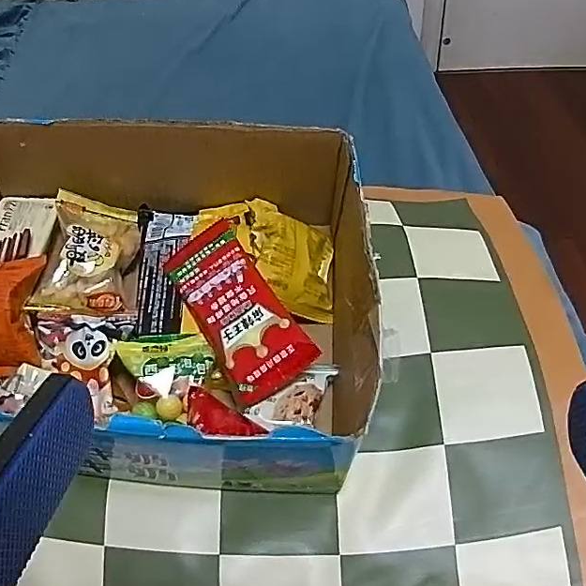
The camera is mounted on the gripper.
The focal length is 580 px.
Depth estimate for the cardboard box seen at [179, 167], please.
The camera is 45.2 centimeters from the cardboard box seen at [179, 167].
Let's figure out how wide the small red packet seen at [262, 349] is.
Around 5.3 centimeters across.
depth of the small red packet seen at [262, 349]
Roughly 35.6 centimeters from the viewpoint.
